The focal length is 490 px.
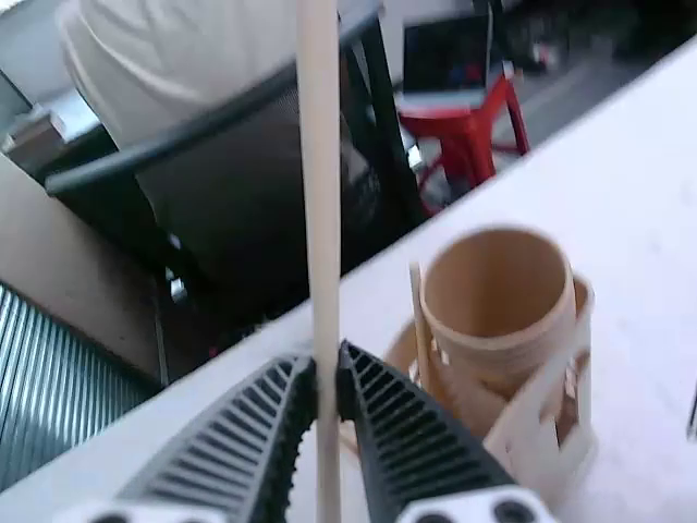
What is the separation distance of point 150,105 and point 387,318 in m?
0.47

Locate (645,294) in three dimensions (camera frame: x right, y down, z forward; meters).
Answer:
(0.262, 0.033, 0.424)

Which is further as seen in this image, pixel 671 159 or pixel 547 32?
pixel 547 32

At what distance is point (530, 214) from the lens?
52.6 centimetres

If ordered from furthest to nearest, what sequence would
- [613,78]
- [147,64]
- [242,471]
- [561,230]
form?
1. [613,78]
2. [147,64]
3. [561,230]
4. [242,471]

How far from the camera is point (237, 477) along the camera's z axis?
0.288 ft

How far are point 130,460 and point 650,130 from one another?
0.65 m

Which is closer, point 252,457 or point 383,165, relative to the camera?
point 252,457

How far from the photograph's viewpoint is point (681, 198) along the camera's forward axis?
0.48 meters

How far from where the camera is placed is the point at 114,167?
70.0 centimetres

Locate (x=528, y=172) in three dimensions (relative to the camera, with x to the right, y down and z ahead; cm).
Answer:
(21.9, -9.4, 56.8)

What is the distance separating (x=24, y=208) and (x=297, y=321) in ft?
2.74

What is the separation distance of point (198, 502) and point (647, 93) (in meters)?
0.69

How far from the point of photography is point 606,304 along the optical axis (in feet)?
1.41

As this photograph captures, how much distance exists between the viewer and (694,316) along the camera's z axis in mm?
398

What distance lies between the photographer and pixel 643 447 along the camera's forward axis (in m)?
0.35

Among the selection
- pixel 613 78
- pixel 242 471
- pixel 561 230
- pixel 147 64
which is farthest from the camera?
pixel 613 78

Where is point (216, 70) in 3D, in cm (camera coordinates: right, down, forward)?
(-16.8, -25.7, 69.1)

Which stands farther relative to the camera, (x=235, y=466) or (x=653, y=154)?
(x=653, y=154)

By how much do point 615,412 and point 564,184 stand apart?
260 mm

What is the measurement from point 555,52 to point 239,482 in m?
2.36

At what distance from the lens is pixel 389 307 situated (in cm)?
50.7

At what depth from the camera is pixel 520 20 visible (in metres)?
2.18
